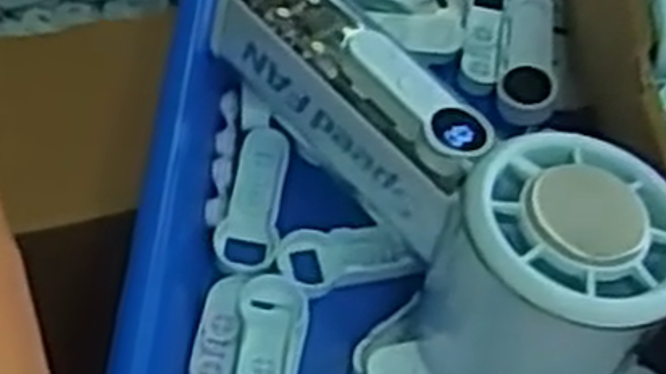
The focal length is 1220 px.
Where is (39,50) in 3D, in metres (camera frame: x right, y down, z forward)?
(-0.170, -0.079, 0.694)

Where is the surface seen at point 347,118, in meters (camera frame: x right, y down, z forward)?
(0.004, -0.019, 0.334)

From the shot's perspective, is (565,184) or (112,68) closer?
(565,184)

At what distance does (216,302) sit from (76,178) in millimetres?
405

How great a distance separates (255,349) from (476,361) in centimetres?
6.1

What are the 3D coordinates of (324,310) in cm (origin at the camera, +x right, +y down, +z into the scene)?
(-0.3, 3.7, 37.0)

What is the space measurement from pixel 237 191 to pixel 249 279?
0.032 m

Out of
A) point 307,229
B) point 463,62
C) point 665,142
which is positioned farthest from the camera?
point 463,62

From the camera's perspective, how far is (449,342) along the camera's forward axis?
33.8 centimetres

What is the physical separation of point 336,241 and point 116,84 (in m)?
0.371

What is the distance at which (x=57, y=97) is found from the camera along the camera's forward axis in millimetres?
710

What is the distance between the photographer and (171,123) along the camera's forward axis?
0.356 m

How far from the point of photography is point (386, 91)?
328mm

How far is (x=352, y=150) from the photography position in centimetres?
33.9

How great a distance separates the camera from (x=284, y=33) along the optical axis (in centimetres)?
34.6

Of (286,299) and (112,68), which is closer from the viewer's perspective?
(286,299)

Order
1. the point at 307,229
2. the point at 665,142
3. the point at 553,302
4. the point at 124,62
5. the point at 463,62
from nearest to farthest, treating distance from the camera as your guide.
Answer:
the point at 553,302 < the point at 665,142 < the point at 307,229 < the point at 463,62 < the point at 124,62

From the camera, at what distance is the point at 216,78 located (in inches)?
15.04

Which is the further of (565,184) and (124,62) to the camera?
(124,62)

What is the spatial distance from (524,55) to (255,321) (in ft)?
0.416

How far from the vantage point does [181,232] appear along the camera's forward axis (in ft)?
1.163

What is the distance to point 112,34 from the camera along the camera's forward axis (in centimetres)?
69.3

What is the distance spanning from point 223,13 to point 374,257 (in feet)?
0.279
